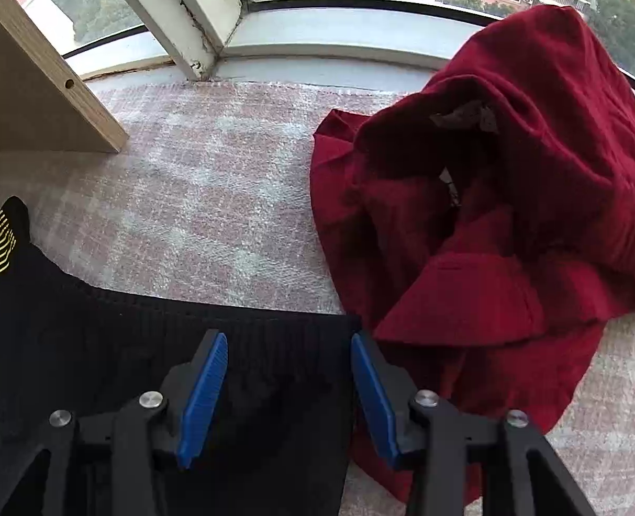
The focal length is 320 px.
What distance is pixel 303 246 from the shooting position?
0.157 metres

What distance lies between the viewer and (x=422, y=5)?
0.498 ft

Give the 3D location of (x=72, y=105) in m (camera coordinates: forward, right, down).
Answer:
(0.151, -0.162, -0.104)

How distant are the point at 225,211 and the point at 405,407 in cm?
13.3

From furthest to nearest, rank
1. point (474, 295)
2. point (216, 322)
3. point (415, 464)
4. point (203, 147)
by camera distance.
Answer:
point (203, 147)
point (216, 322)
point (474, 295)
point (415, 464)

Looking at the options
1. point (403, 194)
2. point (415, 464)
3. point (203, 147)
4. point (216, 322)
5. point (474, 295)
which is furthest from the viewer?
point (203, 147)

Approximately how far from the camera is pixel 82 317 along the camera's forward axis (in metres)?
0.167

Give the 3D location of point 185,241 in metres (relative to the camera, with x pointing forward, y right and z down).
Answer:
(0.168, -0.073, -0.009)

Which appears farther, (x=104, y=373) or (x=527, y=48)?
(x=104, y=373)

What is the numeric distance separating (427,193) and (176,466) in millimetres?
125

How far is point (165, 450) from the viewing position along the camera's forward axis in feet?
0.195

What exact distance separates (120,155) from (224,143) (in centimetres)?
9.3

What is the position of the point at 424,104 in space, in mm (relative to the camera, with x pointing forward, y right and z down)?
(109, 42, -58)

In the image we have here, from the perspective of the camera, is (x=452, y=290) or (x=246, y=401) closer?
(x=452, y=290)

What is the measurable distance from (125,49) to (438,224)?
0.321 m

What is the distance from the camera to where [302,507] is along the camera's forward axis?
11.8cm

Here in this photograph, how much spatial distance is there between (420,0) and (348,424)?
242mm

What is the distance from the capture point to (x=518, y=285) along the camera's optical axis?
95mm

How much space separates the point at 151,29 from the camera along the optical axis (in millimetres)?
154

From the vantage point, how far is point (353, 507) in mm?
120

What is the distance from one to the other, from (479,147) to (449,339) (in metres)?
0.078

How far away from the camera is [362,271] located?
0.138 m

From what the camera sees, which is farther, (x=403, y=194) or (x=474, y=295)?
(x=403, y=194)
